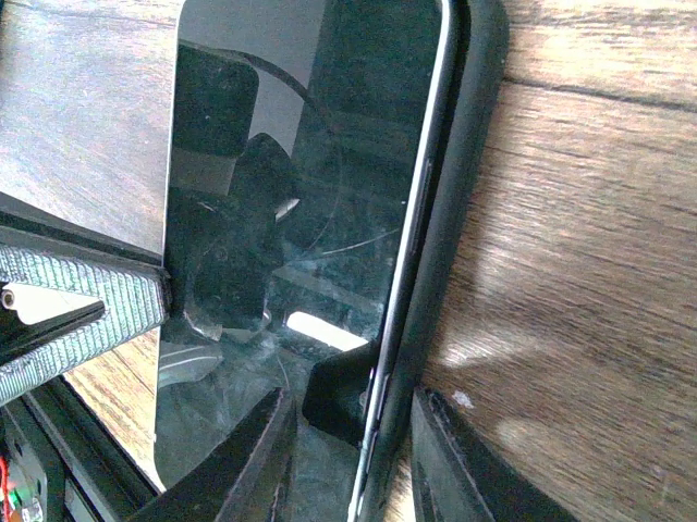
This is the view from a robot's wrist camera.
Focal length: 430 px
1. How far into the scene is the spot at pixel (410, 59), counting from the camera?
1: 2.9 inches 2: 1.3 inches 3: 0.6 inches
1
2. Tell me if the spot at pixel (516, 119) is nearer to the camera than 2 inches.
1: No 2: Yes
1
3. Roughly how far is the spot at pixel (516, 119) from the spot at pixel (512, 331) in the actual scene?
1: 1.1 inches 2: 1.6 inches
2
